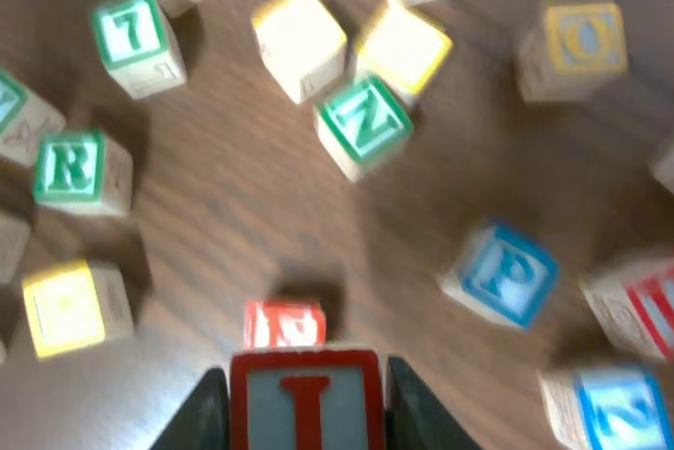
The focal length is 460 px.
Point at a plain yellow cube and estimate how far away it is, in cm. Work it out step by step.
Position in the image: (403, 48)
Edge pixels: (363, 32), (434, 73)
Apparent span = sqrt((434 - 363)^2 + (73 - 32)^2) = 82 px
Physical span: about 3.5 cm
Distance from the camera = focal length * physical span / apparent span = 460 * 3.5 / 82 = 19.6 cm
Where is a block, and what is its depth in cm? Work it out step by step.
Position in the image: (306, 397)
Edge pixels: (232, 419), (382, 419)
Apparent span = 382 - 232 = 150 px
Physical span: about 2.8 cm
Distance from the camera = focal length * physical span / apparent span = 460 * 2.8 / 150 = 8.6 cm
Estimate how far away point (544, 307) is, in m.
0.203
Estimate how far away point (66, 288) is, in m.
0.186
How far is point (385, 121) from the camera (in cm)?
18.8
